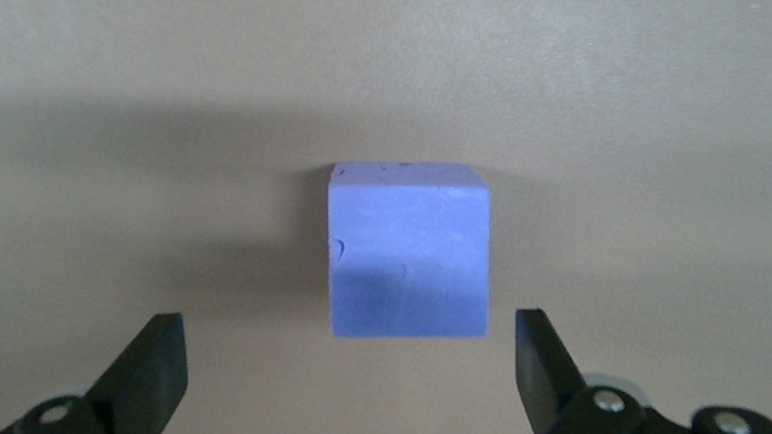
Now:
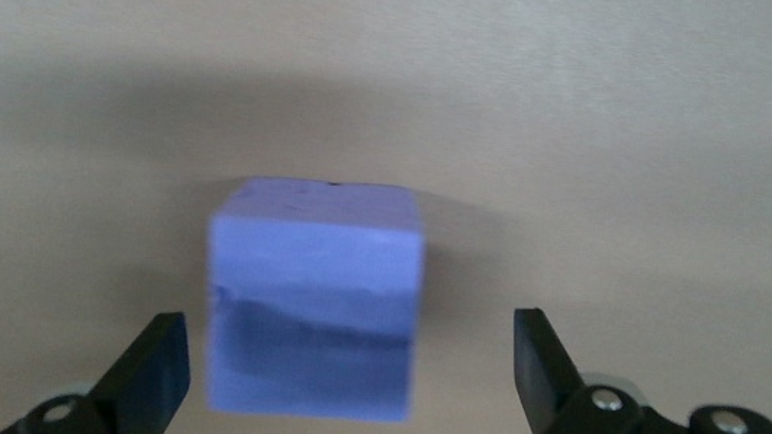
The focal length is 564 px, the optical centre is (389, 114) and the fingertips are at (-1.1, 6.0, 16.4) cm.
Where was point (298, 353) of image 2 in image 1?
[397, 287]
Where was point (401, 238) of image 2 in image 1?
[474, 193]
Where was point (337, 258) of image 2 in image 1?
[425, 211]
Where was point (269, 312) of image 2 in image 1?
[376, 256]
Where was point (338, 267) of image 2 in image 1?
[427, 218]
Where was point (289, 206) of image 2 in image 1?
[380, 177]
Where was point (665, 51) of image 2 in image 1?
[663, 39]
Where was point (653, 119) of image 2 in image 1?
[659, 95]
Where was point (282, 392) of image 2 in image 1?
[385, 319]
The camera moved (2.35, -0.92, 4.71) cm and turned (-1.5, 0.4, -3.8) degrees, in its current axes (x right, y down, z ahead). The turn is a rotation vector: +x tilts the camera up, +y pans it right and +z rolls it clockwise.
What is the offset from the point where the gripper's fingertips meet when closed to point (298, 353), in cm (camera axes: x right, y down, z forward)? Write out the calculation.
Same point in image 1: (397, 287)
Lens distortion: small
With the camera's turn undone = (397, 287) rotated by (1.5, -0.4, 3.8) degrees = (382, 271)
Parallax in x = 382 − 298 = 84 px
Pixels from centre = 382 − 389 = -7 px
Depth = (focal length × move right − pixels from centre × move ahead) ÷ parallax = (564 × 2.35 − (-7) × 4.71) ÷ 84 = (1325.4 − (-32.97)) ÷ 84 = 1358.37 ÷ 84 = 16.2 cm
Right of the camera = (x − centre x) × depth ÷ focal length = (298 − 389) × 16.2 ÷ 564 = -2.6 cm
Down from the camera = (y − centre y) × depth ÷ focal length = (353 − 114) × 16.2 ÷ 564 = 6.9 cm
Offset = (right, down, depth) − fingertips = (-2.6, 6.9, 16.2) − (-1.1, 6.0, 16.4) = (-1.5, 0.9, -0.2) cm
Between the fingers? yes
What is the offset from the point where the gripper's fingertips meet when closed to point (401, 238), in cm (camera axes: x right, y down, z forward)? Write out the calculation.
Same point in image 1: (474, 193)
Lens distortion: small
With the camera's turn undone = (474, 193) rotated by (1.5, -0.4, 3.8) degrees = (465, 183)
Parallax in x = 465 − 401 = 64 px
Pixels from centre = 465 − 389 = 76 px
Depth = (focal length × move right − pixels from centre × move ahead) ÷ parallax = (564 × 2.35 − 76 × 4.71) ÷ 64 = (1325.4 − 357.96) ÷ 64 = 967.44 ÷ 64 = 15.1 cm
Right of the camera = (x − centre x) × depth ÷ focal length = (401 − 389) × 15.1 ÷ 564 = 0.3 cm
Down from the camera = (y − centre y) × depth ÷ focal length = (238 − 114) × 15.1 ÷ 564 = 3.3 cm
Offset = (right, down, depth) − fingertips = (0.3, 3.3, 15.1) − (-1.1, 6.0, 16.4) = (1.4, -2.7, -1.3) cm
Between the fingers? no
